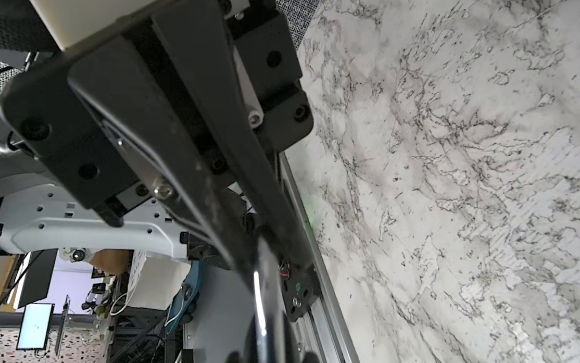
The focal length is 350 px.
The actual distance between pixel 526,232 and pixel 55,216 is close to 42.5 cm.
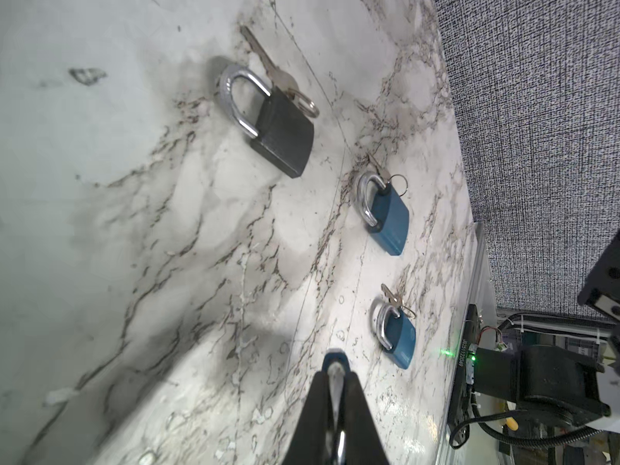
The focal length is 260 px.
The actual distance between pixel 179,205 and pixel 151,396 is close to 6.5 cm.
